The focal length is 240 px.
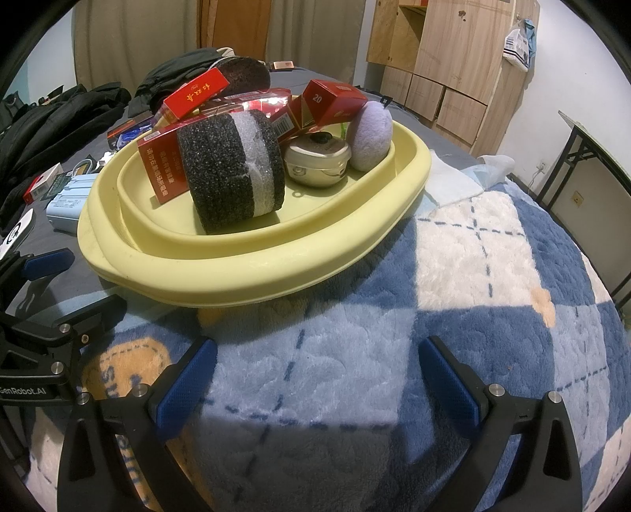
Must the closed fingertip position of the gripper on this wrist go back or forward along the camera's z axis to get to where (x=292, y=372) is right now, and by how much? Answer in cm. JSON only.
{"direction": "back", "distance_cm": 2.9}

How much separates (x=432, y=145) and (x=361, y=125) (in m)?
0.149

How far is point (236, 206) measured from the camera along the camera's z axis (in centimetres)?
12.1

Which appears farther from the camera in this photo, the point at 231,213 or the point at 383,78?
the point at 383,78

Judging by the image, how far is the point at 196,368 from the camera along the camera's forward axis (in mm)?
85

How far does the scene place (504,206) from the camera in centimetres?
16.3

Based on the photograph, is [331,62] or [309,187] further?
[331,62]

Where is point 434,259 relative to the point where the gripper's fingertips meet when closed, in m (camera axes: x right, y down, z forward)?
(0.069, -0.041, 0.006)

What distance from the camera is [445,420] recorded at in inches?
3.31

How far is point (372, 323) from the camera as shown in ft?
0.379

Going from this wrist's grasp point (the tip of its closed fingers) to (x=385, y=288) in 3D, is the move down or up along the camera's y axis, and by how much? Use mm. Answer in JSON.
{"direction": "up", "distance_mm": 25}

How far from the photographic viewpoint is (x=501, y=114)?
100.9cm

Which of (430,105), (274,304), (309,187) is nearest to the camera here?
(274,304)

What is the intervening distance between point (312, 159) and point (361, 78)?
7.185 feet

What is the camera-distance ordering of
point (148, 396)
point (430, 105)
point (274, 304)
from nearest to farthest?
point (148, 396) < point (274, 304) < point (430, 105)

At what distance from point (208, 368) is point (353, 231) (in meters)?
0.087

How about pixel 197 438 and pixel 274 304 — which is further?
pixel 274 304

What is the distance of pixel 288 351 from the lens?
0.349 feet

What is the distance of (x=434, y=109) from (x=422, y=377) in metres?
1.834

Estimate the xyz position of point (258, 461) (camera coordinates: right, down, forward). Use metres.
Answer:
(-0.024, 0.080, 0.075)

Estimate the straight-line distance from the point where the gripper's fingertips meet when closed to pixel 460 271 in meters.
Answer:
0.092

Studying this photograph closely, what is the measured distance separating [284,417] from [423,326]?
0.262ft

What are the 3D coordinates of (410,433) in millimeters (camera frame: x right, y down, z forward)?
(41, 72, 83)

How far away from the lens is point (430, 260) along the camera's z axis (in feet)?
0.444

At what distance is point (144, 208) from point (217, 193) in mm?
91

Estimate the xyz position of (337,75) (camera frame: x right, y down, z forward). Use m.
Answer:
(0.174, -1.571, 1.548)

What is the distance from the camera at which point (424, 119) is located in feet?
4.641
